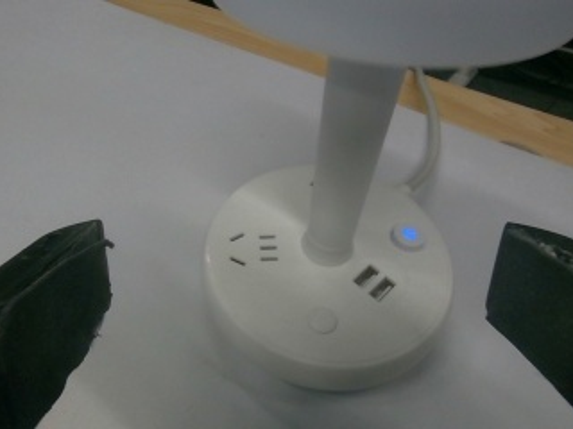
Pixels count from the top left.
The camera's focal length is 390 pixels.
The real-world distance between point (85, 406) and point (436, 381) is approximately 15.2 cm.
Checking point (282, 404) against point (190, 77), the farther from the camera turns out to be point (190, 77).
In camera coordinates, point (468, 211) has a depth of 24.8 cm.
For point (85, 406) versus point (504, 347), closer to the camera is point (85, 406).
The z-distance from the camera to point (359, 310) is 16.5 cm.
The image puts point (436, 381) at a depth of 17.7 cm.
